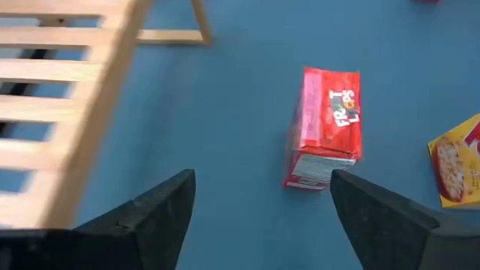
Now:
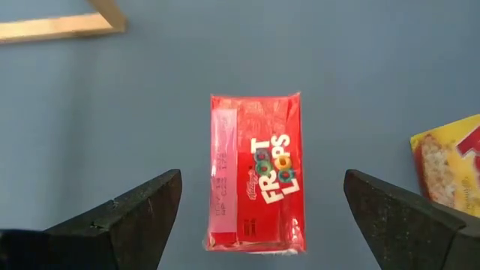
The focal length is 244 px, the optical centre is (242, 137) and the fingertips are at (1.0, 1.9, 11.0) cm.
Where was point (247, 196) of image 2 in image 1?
[326, 121]
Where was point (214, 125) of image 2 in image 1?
[306, 81]
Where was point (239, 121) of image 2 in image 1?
[322, 80]
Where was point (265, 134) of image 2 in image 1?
[338, 89]
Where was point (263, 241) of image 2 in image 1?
[335, 148]
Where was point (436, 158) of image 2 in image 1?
[449, 154]
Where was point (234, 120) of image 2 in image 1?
[319, 79]
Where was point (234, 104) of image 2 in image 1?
[319, 72]
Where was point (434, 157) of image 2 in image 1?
[447, 153]
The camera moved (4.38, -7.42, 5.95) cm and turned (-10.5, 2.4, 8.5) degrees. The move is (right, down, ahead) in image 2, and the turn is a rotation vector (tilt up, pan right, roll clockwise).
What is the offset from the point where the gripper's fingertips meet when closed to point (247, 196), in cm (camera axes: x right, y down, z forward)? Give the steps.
In image 1: (326, 121)
Lens distortion: small
With the camera's turn undone = (326, 121) rotated by (10.5, -2.4, -8.5) degrees = (311, 64)
Shift in y = 64 − 196 = -132 px
Pixels from centre = 64 − 137 = -73 px
Depth = (focal length × move down − pixels from centre × move ahead) / shift = (244 × (-7.42) − (-73) × 5.95) / (-132) = (-1810.48 − (-434.35)) / (-132) = -1376.13 / (-132) = 10.4 cm
Right of the camera = (x − centre x) × depth / focal length = (247 − 242) × 10.4 / 244 = 0.2 cm
Down from the camera = (y − centre y) × depth / focal length = (196 − 137) × 10.4 / 244 = 2.5 cm
Offset = (right, down, depth) − fingertips = (0.2, 2.5, 10.4) − (1.0, 1.9, 11.0) = (-0.8, 0.6, -0.6) cm
Between the fingers? yes
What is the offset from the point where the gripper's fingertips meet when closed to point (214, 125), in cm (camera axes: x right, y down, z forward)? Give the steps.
In image 1: (306, 81)
Lens distortion: small
With the camera's turn undone = (306, 81) rotated by (10.5, -2.4, -8.5) degrees = (286, 23)
Shift in y = 23 − 125 = -102 px
Pixels from centre = 23 − 137 = -114 px
Depth = (focal length × move down − pixels from centre × move ahead) / shift = (244 × (-7.42) − (-114) × 5.95) / (-102) = (-1810.48 − (-678.3)) / (-102) = -1132.18 / (-102) = 11.1 cm
Right of the camera = (x − centre x) × depth / focal length = (214 − 242) × 11.1 / 244 = -1.3 cm
Down from the camera = (y − centre y) × depth / focal length = (125 − 137) × 11.1 / 244 = -0.5 cm
Offset = (right, down, depth) − fingertips = (-1.3, -0.5, 11.1) − (1.0, 1.9, 11.0) = (-2.3, -2.4, 0.1) cm
Between the fingers? no
